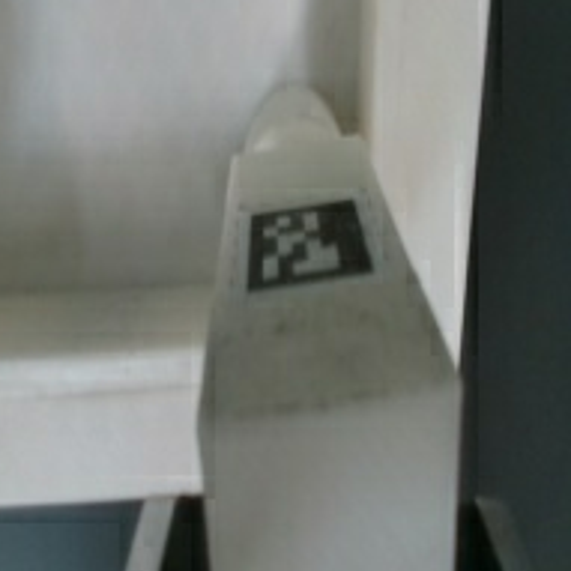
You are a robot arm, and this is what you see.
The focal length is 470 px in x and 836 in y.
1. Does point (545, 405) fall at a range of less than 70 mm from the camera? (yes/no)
No
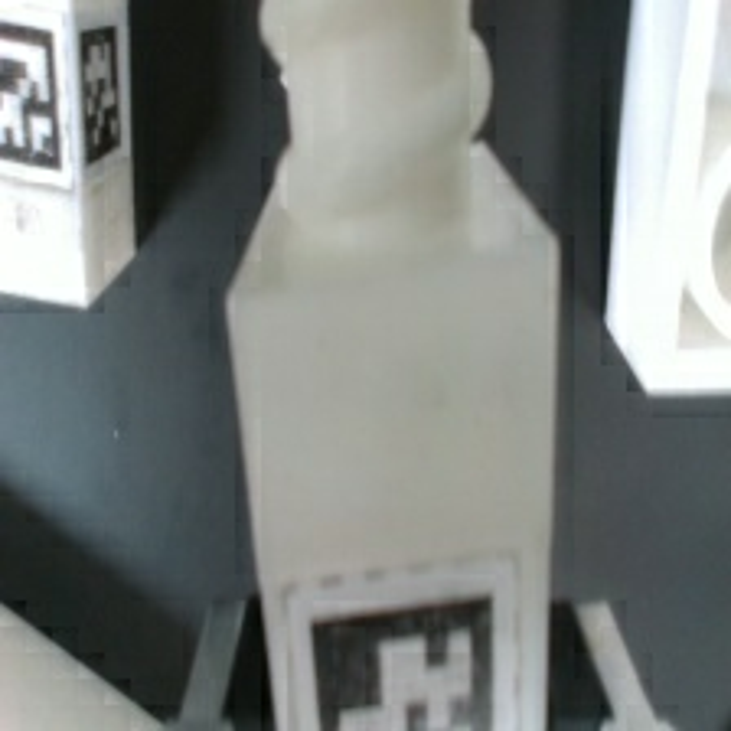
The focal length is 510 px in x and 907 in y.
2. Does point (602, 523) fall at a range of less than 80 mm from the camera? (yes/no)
No
